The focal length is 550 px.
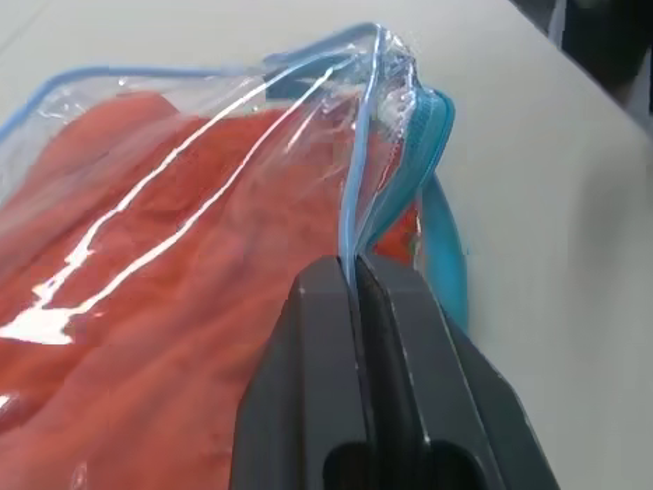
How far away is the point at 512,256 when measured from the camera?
22.7 cm

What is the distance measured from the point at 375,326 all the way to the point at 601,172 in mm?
247

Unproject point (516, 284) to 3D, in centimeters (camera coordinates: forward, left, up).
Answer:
(21.6, -7.2, -1.5)

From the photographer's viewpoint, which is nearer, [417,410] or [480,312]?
[417,410]

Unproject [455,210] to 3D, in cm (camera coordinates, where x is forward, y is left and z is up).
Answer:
(24.7, -5.6, 1.5)

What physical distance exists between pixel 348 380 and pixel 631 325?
0.175 metres

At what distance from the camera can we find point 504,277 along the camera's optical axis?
0.218 meters

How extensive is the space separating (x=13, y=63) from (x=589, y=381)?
1.379ft

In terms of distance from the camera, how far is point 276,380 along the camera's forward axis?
6.4 centimetres

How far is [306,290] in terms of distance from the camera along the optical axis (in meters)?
0.077

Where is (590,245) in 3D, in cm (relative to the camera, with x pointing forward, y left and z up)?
(23.5, -10.9, 0.0)

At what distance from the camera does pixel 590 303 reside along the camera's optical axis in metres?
0.210

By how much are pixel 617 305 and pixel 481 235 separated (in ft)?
0.184

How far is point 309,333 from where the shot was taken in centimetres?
6.8

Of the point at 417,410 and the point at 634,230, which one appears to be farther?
the point at 634,230

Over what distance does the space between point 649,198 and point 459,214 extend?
94mm

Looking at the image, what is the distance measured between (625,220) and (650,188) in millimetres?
35

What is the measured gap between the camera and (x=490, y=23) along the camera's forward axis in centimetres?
42.8

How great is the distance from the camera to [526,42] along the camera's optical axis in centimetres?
39.8

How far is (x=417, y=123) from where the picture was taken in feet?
0.405
